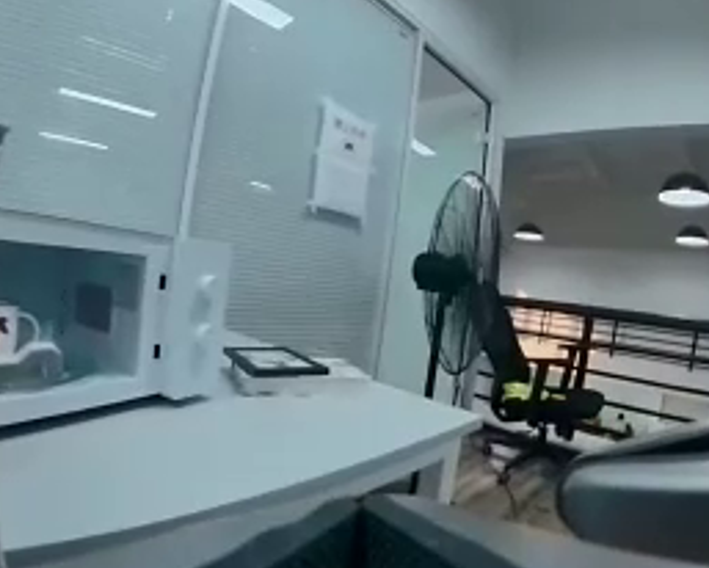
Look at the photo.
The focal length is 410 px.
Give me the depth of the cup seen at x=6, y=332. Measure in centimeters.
about 40.0 cm
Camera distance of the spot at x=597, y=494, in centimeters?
about 10.1 cm
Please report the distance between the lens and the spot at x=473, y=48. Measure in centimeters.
about 247.7 cm
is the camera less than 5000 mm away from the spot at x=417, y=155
yep
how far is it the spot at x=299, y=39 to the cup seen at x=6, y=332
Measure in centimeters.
about 154.7 cm
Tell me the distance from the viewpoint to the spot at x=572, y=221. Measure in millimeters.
about 4108 mm
